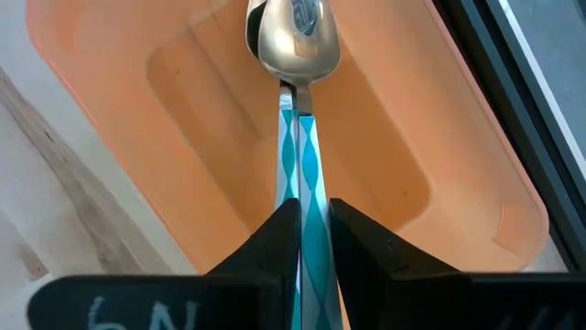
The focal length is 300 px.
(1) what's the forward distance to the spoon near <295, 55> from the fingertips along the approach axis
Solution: 44 millimetres
